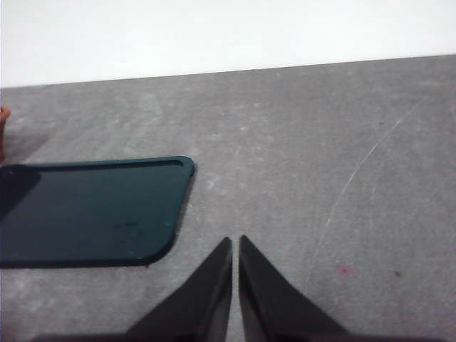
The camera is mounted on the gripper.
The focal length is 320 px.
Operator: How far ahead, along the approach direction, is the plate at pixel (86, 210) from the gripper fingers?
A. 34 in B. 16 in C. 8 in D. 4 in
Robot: C
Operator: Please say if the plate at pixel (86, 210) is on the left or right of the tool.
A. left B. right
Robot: A
